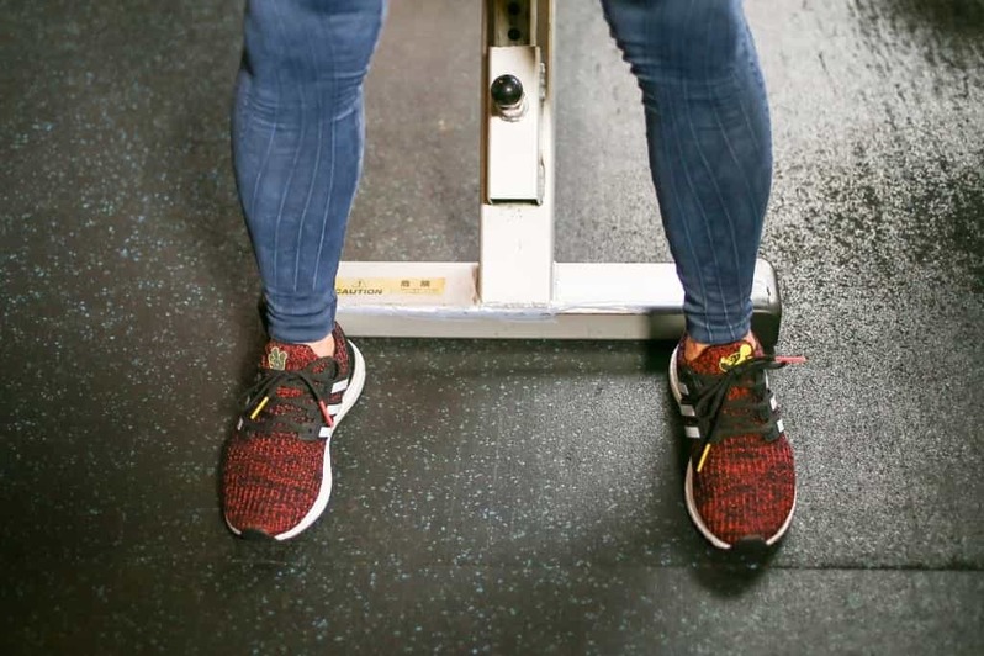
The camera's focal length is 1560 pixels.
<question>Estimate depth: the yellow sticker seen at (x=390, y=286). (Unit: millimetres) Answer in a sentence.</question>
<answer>The yellow sticker seen at (x=390, y=286) sits 1512 millimetres from the camera.</answer>
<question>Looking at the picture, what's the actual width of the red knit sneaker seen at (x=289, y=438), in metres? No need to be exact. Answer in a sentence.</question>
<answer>The width across the red knit sneaker seen at (x=289, y=438) works out to 0.09 metres.</answer>
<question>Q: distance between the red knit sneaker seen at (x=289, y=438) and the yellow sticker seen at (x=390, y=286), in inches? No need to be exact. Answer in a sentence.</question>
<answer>Measured point to point, the red knit sneaker seen at (x=289, y=438) and the yellow sticker seen at (x=390, y=286) are 8 inches apart.</answer>
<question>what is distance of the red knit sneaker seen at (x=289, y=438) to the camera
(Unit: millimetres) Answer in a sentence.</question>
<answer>In camera coordinates, the red knit sneaker seen at (x=289, y=438) has a depth of 1388 millimetres.</answer>
